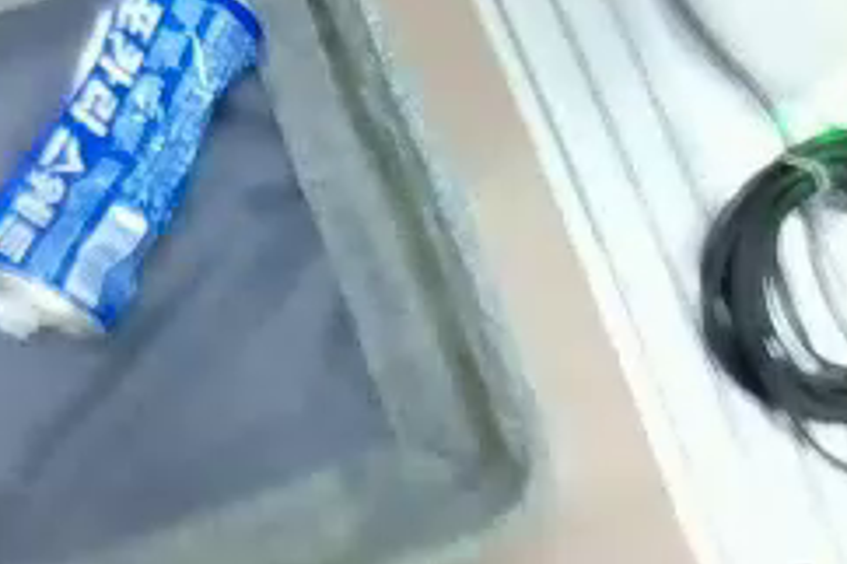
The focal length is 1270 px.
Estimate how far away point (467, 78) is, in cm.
48.7
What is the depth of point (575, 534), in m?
0.464
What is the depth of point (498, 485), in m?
0.401
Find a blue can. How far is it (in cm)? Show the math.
Position in the image: (117, 145)
Edges: (55, 123), (185, 192)
Size in the image = √((185 - 55)² + (192 - 123)²) = 147 px
Physical size ≈ 5.0 cm
Depth = focal length × physical size / size in the image = 1270 × 5.0 / 147 = 43.2 cm
